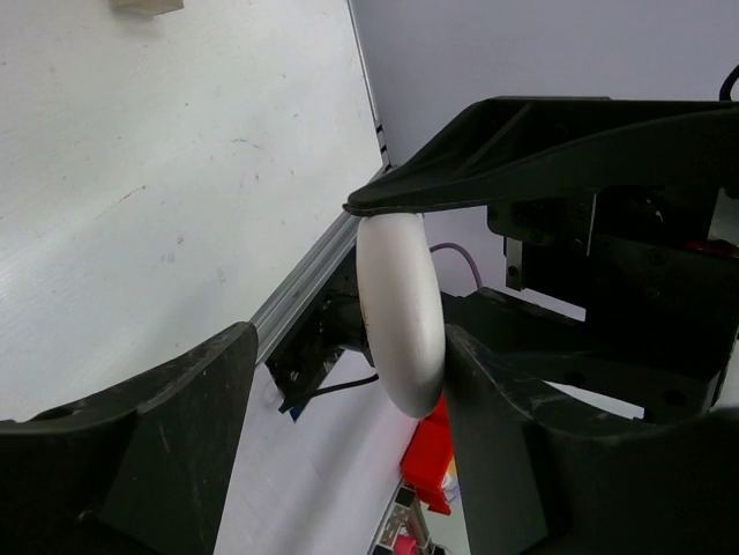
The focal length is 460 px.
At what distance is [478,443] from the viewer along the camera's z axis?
0.326 ft

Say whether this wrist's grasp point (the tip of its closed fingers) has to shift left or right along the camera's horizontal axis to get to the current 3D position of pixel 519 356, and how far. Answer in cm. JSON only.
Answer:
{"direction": "right", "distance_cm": 6.6}

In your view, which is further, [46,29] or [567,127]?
[46,29]

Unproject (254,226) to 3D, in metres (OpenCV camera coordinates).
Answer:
(-0.097, -0.051, 0.415)

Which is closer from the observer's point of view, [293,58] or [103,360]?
[103,360]

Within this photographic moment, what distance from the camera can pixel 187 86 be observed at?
334 mm

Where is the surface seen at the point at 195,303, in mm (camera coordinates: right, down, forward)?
(-133, 17, 365)

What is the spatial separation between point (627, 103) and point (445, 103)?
482mm

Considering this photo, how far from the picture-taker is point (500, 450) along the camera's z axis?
84 millimetres

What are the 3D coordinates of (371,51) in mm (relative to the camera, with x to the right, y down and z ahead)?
(13, -299, 585)

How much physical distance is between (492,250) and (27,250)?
0.624 m

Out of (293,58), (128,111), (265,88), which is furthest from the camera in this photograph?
(293,58)

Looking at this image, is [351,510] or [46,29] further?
[351,510]

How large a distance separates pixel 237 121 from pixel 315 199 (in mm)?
134

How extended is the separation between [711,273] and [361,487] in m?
0.639

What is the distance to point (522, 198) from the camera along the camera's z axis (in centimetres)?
14.5

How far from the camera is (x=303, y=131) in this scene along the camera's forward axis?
0.460 meters

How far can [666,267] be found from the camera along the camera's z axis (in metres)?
0.158

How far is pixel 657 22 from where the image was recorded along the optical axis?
0.453 m

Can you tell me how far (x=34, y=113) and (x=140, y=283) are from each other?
0.395 ft

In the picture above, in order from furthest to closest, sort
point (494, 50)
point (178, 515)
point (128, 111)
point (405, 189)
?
point (494, 50) → point (128, 111) → point (405, 189) → point (178, 515)

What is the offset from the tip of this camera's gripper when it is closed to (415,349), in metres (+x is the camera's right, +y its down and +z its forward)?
(0.020, 0.002, -0.027)

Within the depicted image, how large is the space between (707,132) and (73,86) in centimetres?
30.9

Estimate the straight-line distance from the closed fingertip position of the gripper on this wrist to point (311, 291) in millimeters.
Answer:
352

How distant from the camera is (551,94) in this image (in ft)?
1.759

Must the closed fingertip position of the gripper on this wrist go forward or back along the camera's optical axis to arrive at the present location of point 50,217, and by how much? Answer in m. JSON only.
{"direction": "forward", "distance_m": 0.113}

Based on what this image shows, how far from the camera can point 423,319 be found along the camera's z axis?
12.3 centimetres
